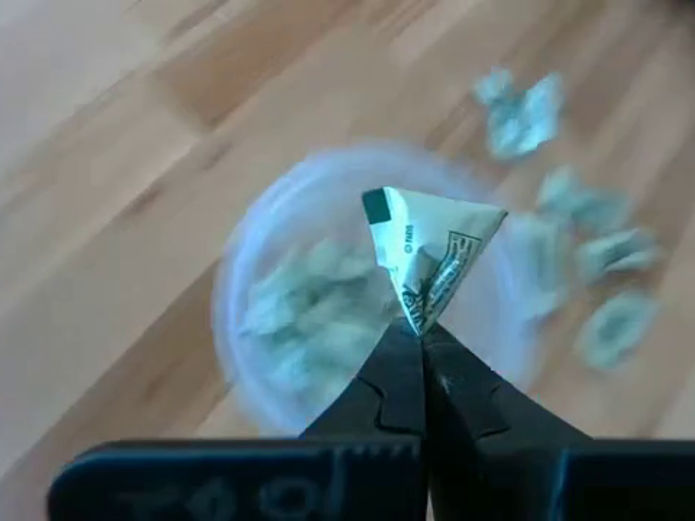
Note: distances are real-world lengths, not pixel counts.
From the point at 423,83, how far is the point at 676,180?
210 mm

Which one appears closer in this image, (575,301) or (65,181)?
(65,181)

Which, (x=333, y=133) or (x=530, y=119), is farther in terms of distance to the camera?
(x=530, y=119)

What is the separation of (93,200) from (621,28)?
37.2cm

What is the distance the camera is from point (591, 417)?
271mm

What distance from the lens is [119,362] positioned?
204mm

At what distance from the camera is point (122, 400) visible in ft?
0.661

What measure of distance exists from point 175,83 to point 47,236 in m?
0.091

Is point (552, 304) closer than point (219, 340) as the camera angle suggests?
No

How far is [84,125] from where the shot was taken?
0.216 m

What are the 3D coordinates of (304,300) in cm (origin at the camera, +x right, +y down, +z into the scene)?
(-2.0, 1.9, 22.9)

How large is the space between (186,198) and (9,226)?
0.069 m

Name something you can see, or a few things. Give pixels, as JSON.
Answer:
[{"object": "clear cup", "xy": [248, 261]}]

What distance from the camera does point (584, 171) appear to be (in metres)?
0.301

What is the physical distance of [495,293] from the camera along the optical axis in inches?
10.44

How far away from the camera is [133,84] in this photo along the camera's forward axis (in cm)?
22.5

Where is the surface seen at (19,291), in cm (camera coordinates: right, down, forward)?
(-13.3, 1.3, 19.8)

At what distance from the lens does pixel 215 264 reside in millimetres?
222
